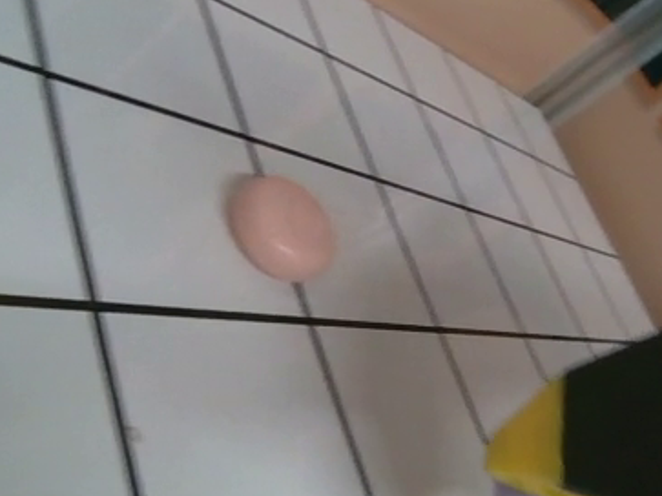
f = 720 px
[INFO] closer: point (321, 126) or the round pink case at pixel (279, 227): the round pink case at pixel (279, 227)
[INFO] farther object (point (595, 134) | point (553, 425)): point (595, 134)
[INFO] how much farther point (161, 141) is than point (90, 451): 9.8 centimeters
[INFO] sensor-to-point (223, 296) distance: 28.6 centimeters
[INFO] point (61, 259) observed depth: 24.2 centimeters
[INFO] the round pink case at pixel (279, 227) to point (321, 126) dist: 12.9 centimeters
